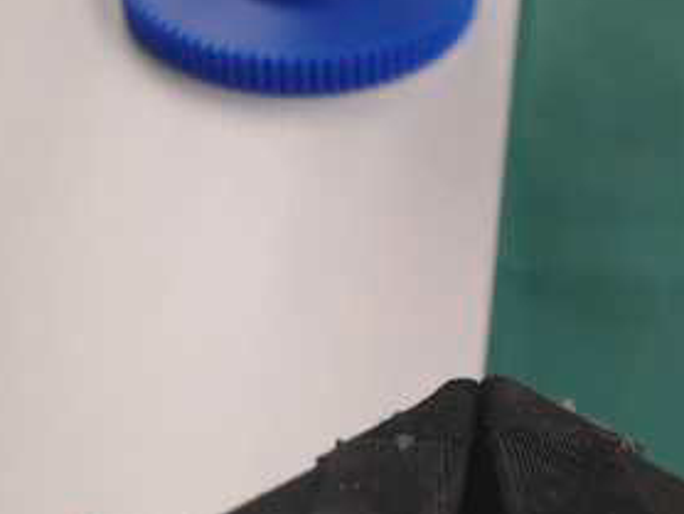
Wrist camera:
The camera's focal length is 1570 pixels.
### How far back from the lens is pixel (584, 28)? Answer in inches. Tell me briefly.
Roughly 20 inches from the viewpoint.

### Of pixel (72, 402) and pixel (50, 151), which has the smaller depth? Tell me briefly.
Closer: pixel (72, 402)

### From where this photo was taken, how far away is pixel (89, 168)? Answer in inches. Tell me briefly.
Pixel (89, 168) sits about 18 inches away.

